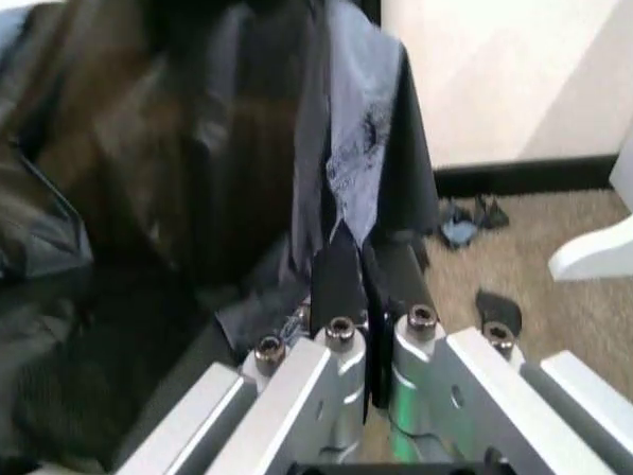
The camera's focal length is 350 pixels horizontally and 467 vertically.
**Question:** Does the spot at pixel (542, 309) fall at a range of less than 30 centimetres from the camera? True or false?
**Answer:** False.

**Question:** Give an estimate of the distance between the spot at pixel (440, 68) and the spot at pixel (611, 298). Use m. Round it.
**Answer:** It's about 0.34 metres.

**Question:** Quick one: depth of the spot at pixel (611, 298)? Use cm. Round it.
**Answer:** 47 centimetres or so.

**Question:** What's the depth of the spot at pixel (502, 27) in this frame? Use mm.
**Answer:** Somewhere near 448 millimetres.

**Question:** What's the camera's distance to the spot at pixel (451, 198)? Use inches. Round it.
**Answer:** About 24 inches.

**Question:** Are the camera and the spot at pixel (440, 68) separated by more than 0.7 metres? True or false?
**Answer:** False.

